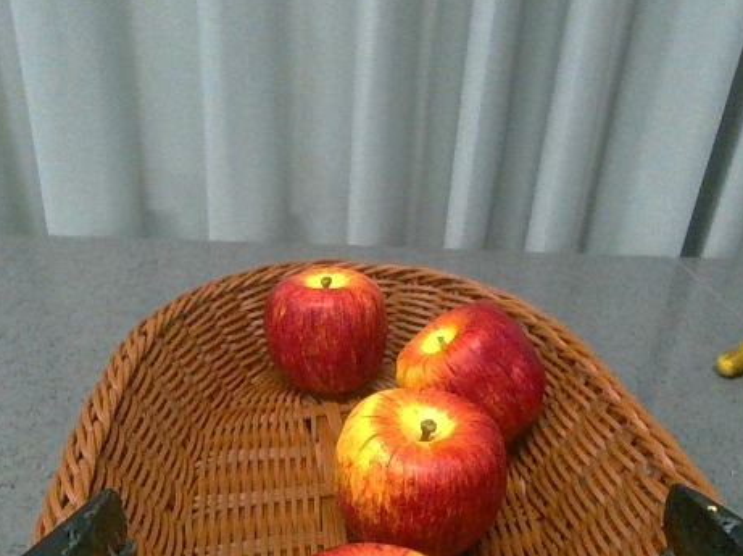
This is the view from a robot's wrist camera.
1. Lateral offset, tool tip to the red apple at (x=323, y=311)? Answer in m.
Left by 0.009 metres
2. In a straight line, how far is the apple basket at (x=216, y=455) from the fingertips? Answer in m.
0.244 metres
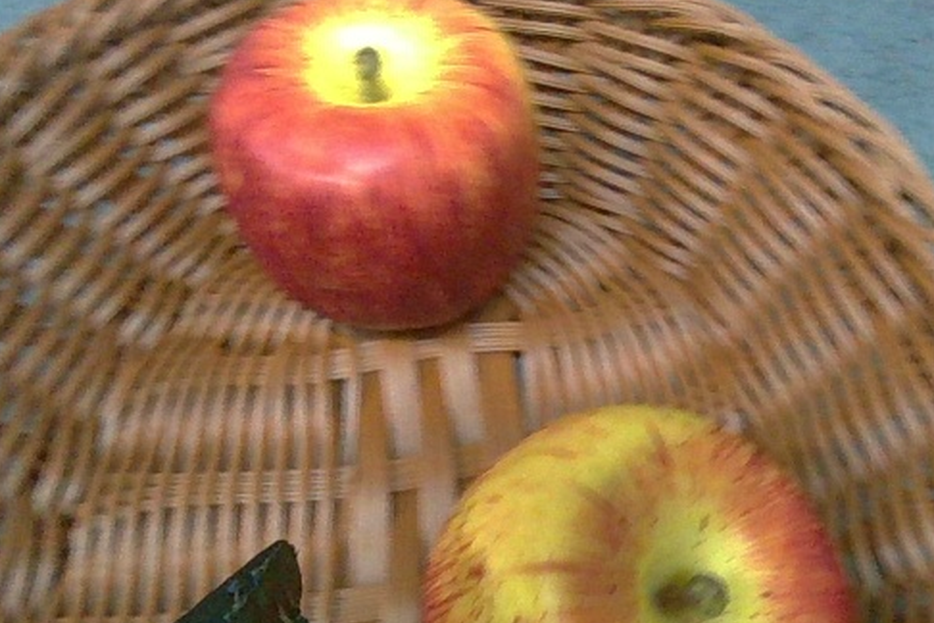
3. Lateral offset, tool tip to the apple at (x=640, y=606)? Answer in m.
Right by 0.006 metres
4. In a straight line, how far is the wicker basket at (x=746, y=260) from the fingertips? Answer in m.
0.118 metres
